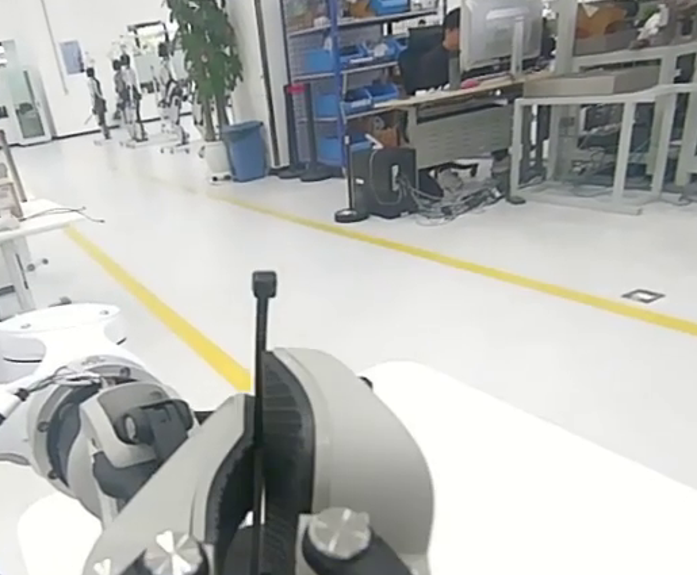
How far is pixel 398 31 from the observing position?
5515 mm

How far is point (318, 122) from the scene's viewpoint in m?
5.546

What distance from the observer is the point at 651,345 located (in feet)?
7.745

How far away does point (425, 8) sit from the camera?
18.361 feet

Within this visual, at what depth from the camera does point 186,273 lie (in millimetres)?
3577

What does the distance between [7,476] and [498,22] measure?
3990 mm

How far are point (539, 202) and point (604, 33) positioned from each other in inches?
44.72

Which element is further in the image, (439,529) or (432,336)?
(432,336)

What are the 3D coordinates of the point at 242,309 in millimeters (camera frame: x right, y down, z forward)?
(-552, 133, 3013)

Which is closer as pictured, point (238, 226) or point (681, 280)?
point (681, 280)

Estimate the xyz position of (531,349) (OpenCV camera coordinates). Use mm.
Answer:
(658, 261, 2382)

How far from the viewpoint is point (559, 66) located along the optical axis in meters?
4.513

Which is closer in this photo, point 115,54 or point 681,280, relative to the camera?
point 681,280

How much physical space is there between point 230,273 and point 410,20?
10.262ft

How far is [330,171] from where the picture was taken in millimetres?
5546

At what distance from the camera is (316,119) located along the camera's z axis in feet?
18.212

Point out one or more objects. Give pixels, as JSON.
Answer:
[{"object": "zip tie", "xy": [264, 321]}]

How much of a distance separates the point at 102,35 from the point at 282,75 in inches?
110.83
